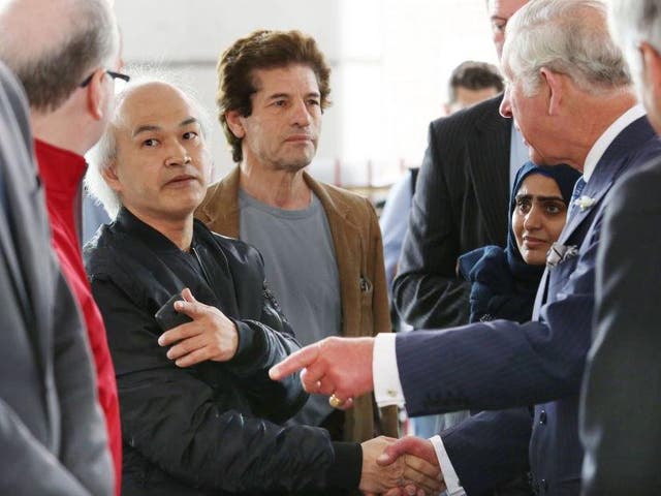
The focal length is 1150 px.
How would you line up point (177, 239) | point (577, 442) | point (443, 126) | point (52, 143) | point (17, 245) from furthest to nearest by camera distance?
point (443, 126), point (177, 239), point (577, 442), point (52, 143), point (17, 245)

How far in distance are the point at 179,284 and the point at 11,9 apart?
82 centimetres

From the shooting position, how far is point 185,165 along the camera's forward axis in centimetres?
261

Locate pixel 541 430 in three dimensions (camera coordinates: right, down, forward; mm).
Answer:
(416, 359, 2271)

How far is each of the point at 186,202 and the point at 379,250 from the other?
1077mm

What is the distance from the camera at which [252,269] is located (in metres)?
2.65

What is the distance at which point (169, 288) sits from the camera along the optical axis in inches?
95.4

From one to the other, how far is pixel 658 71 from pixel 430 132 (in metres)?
1.85

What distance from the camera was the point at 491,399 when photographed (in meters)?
2.08

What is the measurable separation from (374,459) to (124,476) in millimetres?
559

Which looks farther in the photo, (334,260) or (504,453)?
(334,260)

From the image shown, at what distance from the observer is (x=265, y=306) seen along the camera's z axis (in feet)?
8.80

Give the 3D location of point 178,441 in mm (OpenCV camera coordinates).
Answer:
(-306, 389, 2316)

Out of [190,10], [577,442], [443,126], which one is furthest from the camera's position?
[190,10]

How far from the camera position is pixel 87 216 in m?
4.53

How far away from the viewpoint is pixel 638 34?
1.53 metres

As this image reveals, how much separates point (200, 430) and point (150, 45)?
4.88 metres

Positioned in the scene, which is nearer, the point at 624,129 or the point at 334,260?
the point at 624,129

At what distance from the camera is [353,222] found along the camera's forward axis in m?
3.45

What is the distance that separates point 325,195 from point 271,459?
129 cm

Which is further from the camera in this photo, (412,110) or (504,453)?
(412,110)

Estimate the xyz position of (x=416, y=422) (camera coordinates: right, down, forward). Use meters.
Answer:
(0.37, 0.75, 4.96)

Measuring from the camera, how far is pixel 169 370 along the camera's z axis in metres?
2.37
